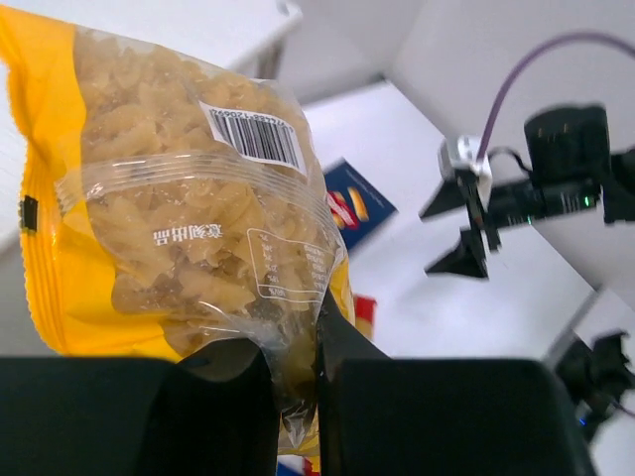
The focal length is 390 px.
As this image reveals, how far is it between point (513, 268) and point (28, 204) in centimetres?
86.1

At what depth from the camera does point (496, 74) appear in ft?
2.76

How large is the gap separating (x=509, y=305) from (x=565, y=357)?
0.427ft

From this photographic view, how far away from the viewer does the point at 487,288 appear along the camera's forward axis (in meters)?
0.76

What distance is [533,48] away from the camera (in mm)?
767

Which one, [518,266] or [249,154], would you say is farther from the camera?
[518,266]

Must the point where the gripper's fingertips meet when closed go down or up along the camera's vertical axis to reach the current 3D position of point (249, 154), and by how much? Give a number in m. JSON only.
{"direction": "up", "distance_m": 0.043}

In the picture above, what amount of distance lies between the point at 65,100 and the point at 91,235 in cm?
3.8

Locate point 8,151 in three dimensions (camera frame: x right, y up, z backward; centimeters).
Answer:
(-18.9, 5.5, -23.6)

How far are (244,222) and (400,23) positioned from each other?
95.8cm

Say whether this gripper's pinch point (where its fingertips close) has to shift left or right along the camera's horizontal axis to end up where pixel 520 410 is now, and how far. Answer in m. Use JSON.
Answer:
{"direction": "right", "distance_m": 0.022}

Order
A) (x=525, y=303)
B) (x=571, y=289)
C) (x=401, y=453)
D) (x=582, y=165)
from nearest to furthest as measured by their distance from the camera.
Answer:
(x=401, y=453)
(x=582, y=165)
(x=525, y=303)
(x=571, y=289)

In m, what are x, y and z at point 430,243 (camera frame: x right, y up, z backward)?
(0.224, -0.003, -0.777)

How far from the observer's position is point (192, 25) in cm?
34.6

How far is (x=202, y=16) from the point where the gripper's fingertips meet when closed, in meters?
0.32

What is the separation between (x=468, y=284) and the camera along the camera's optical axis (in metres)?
0.75

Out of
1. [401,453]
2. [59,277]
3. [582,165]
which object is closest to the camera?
[401,453]

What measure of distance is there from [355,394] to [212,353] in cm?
5.4

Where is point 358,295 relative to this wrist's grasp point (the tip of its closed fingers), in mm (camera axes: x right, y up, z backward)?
(75, -72, -503)

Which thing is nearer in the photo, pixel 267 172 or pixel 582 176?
pixel 267 172

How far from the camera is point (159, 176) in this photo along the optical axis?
0.10 metres

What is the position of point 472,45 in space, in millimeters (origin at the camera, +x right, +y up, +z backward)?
(342, 434, -851)

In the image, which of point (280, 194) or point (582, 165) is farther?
point (582, 165)

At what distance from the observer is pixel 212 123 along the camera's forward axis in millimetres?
114

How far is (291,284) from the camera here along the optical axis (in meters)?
0.10

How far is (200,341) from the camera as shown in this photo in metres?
0.09

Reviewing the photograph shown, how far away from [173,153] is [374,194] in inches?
23.83
